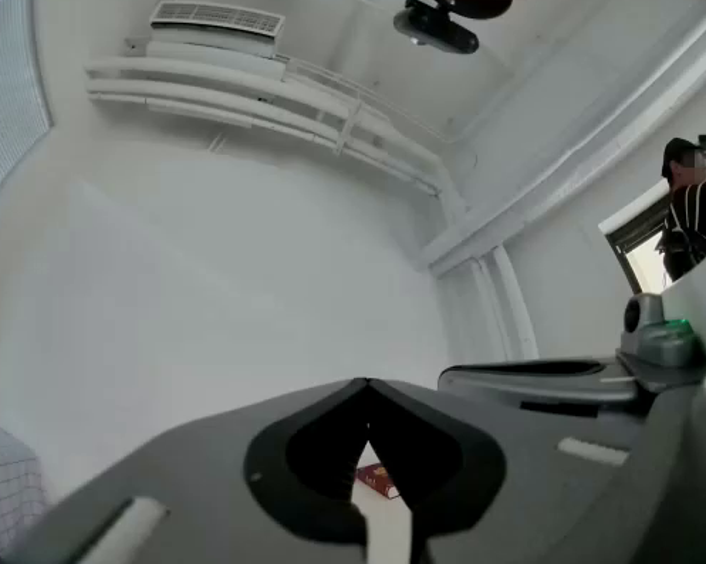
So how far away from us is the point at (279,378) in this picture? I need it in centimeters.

94.2

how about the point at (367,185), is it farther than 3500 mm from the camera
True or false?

False.

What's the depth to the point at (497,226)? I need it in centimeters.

118.0

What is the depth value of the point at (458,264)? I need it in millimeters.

1559

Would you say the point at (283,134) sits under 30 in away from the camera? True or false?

False.

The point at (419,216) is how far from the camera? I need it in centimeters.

198.0

